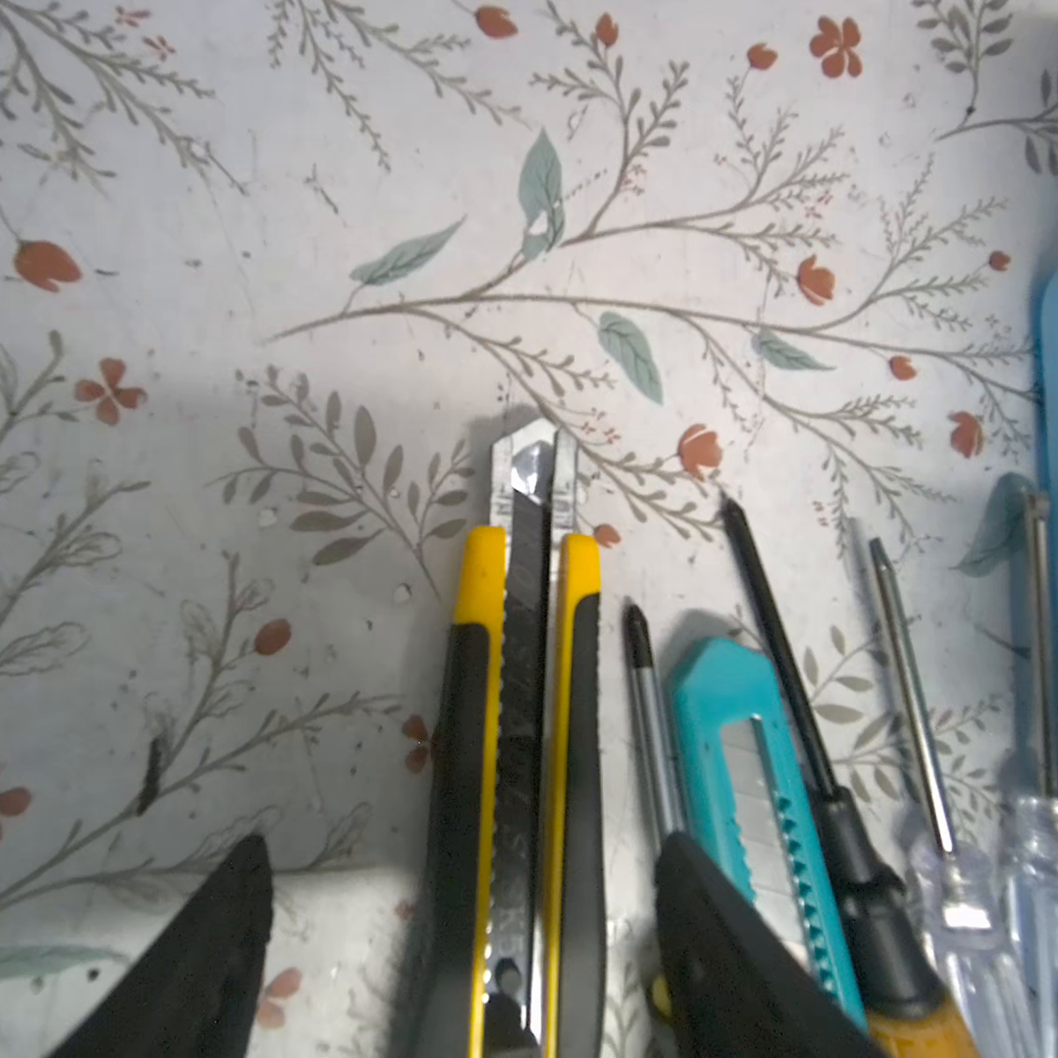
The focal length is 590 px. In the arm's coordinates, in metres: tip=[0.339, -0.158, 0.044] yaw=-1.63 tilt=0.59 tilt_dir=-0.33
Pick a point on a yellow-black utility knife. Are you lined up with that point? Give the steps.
Yellow-black utility knife: at (521, 697)
Spot straight below the gripper: (439, 829)
Gap right in the image ≈ 0.018 m
Gap up in the image ≈ 0.021 m
Image right, in the arm's axes = (cos(yaw), sin(yaw)) = (cos(-1.63), sin(-1.63)) = (-0.059, -0.998)
Image up, in the arm's axes = (-sin(yaw), cos(yaw)) = (0.998, -0.059)
Move = gap right × image right + gap up × image up = 0.018 × (-0.059, -0.998) + 0.021 × (0.998, -0.059) = (0.020, -0.019) m
Goal = tip + move = (0.339, -0.158) + (0.020, -0.019) = (0.359, -0.177) m
Distance to move = √(0.020² + (-0.019)²) = 0.028 m
Lined up (within 0.02 m)? 0.028 ≥ 0.02, so no
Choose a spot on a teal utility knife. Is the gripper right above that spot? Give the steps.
Teal utility knife: at (741, 761)
Spot straight below the gripper: (439, 829)
Gap right in the image ≈ 0.069 m
Gap up in the image ≈ 0.006 m
Image right, in the arm's axes = (cos(yaw), sin(yaw)) = (cos(-1.63), sin(-1.63)) = (-0.059, -0.998)
Image up, in the arm's axes = (-sin(yaw), cos(yaw)) = (0.998, -0.059)
Move = gap right × image right + gap up × image up = 0.069 × (-0.059, -0.998) + 0.006 × (0.998, -0.059) = (0.002, -0.069) m
Goal = tip + move = (0.339, -0.158) + (0.002, -0.069) = (0.341, -0.227) m
Distance to move = √(0.002² + (-0.069)²) = 0.069 m
Lined up (within 0.02 m)? 0.069 ≥ 0.02, so no
